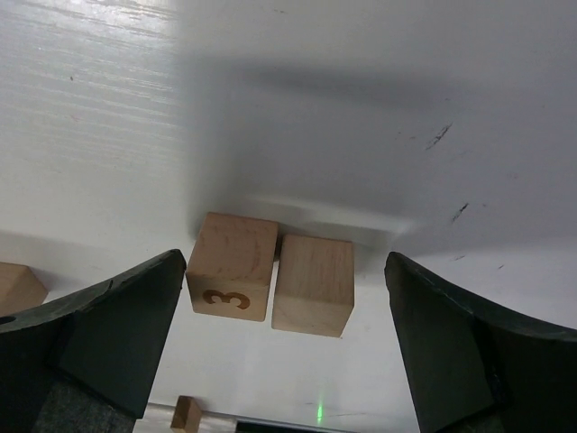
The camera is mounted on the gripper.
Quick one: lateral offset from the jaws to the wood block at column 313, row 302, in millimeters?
right by 12 mm
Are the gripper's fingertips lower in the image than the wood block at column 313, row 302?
no
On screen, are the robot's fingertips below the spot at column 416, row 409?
no
